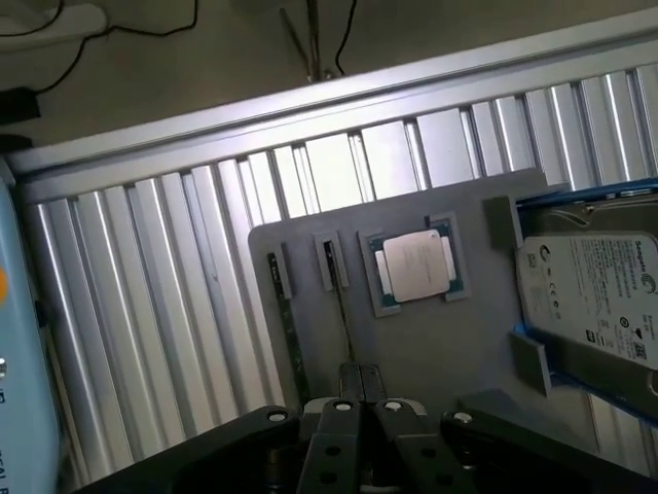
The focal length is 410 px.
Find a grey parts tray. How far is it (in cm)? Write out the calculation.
Location: (439, 349)
Opposite edges: (276, 357), (520, 310)
Size in the image = √((520 − 276)² + (357 − 310)²) = 248 px
Actual size ≈ 17.1 cm
Depth = focal length × actual size / size in the image = 410 × 17.1 / 248 = 28.3 cm
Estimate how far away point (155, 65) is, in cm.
112.7
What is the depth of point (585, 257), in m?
0.196
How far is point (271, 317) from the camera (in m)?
0.278
